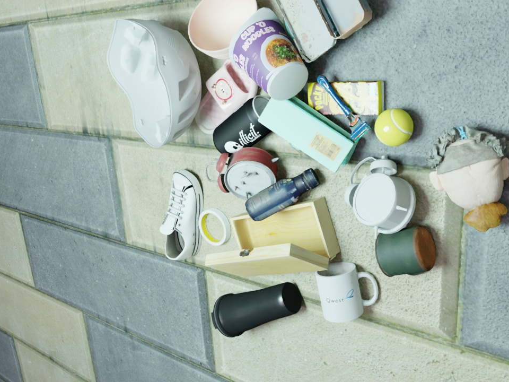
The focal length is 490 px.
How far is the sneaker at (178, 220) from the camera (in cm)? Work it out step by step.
Edges: (184, 169), (178, 260)
Real size parallel to the image plane ~ 23.1 cm
Size in pixels = sqrt((184 - 178)**2 + (260 - 169)**2) = 91 px
Depth = focal length * real size / size in pixels = 490 * 23.1 / 91 = 124.4 cm
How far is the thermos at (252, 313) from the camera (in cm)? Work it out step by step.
Edges: (212, 322), (299, 289)
Real size parallel to the image plane ~ 22.0 cm
Size in pixels = sqrt((299 - 212)**2 + (322 - 289)**2) = 93 px
Depth = focal length * real size / size in pixels = 490 * 22.0 / 93 = 115.9 cm
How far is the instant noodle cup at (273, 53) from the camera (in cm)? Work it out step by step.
Edges: (240, 27), (302, 89)
Real size parallel to the image plane ~ 16.2 cm
Size in pixels = sqrt((302 - 240)**2 + (89 - 27)**2) = 88 px
Depth = focal length * real size / size in pixels = 490 * 16.2 / 88 = 90.2 cm
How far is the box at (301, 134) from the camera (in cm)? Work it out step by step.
Edges: (267, 103), (349, 158)
Real size parallel to the image plane ~ 18.8 cm
Size in pixels = sqrt((349 - 267)**2 + (158 - 103)**2) = 99 px
Depth = focal length * real size / size in pixels = 490 * 18.8 / 99 = 93.1 cm
